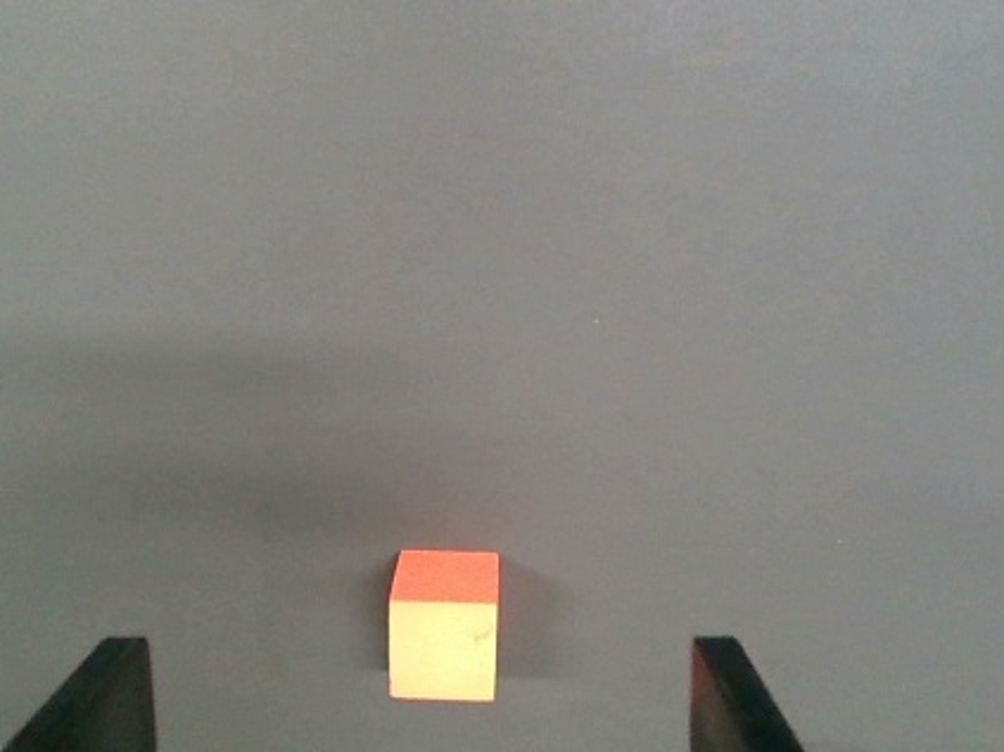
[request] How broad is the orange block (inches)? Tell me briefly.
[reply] Just about 2.3 in.
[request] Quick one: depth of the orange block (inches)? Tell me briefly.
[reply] Estimated at 20.3 in.
